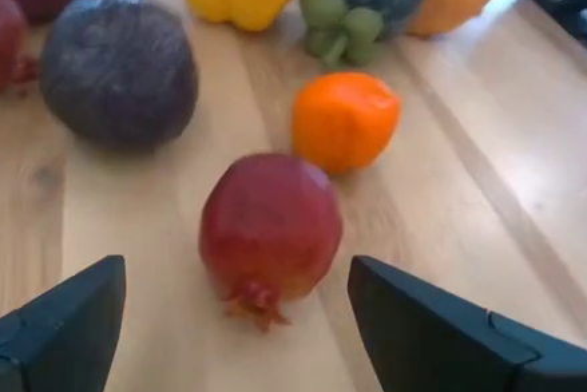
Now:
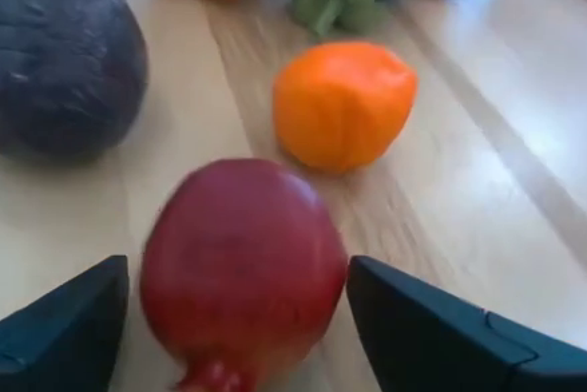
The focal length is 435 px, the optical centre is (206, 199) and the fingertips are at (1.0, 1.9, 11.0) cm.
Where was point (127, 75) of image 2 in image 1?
[186, 90]
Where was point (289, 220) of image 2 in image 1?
[305, 193]
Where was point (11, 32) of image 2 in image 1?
[110, 56]
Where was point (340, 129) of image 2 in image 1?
[342, 139]
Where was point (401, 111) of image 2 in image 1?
[387, 129]
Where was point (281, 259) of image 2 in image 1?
[300, 221]
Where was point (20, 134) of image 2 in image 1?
[112, 130]
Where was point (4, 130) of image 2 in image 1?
[101, 126]
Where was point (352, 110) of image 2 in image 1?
[351, 125]
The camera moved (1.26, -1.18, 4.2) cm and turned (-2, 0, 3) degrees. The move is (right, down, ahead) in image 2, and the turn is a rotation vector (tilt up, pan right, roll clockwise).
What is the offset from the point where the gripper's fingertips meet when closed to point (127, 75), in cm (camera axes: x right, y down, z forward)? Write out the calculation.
Same point in image 1: (186, 90)
Lens distortion: small
Without the rotation = (186, 90) rotated by (2, 0, -3) degrees = (180, 75)
Shift in x = 180 - 127 = 53 px
Pixels from centre = 180 - 206 = -26 px
Depth = (focal length · move right - pixels from centre · move ahead) / shift = (435 · 1.26 - (-26) · 4.2) / 53 = (548.1 - (-109.2)) / 53 = 657.3 / 53 = 12.4 cm
Right of the camera = (x - centre x) · depth / focal length = (127 - 206) · 12.4 / 435 = -2.3 cm
Down from the camera = (y - centre y) · depth / focal length = (75 - 199) · 12.4 / 435 = -3.5 cm
From the fingertips = (right, down, depth) - fingertips = (-2.3, -3.5, 12.4) - (1.0, 1.9, 11.0) = (-3.3, -5.4, 1.4) cm
Is that point where the fingertips would close? no
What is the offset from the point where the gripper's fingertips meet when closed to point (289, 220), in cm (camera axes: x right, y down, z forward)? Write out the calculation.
Same point in image 1: (305, 193)
Lens distortion: small
Without the rotation = (305, 193) rotated by (2, 0, -3) degrees = (304, 173)
Shift in y = 173 - 220 = -47 px
Pixels from centre = 173 - 199 = -26 px
Depth = (focal length · move down - pixels from centre · move ahead) / shift = (435 · (-1.18) - (-26) · 4.2) / (-47) = (-513.3 - (-109.2)) / (-47) = -404.1 / (-47) = 8.6 cm
Right of the camera = (x - centre x) · depth / focal length = (289 - 206) · 8.6 / 435 = 1.6 cm
Down from the camera = (y - centre y) · depth / focal length = (220 - 199) · 8.6 / 435 = 0.4 cm
From the fingertips = (right, down, depth) - fingertips = (1.6, 0.4, 8.6) - (1.0, 1.9, 11.0) = (0.6, -1.5, -2.4) cm
Is that point where the fingertips would close? no
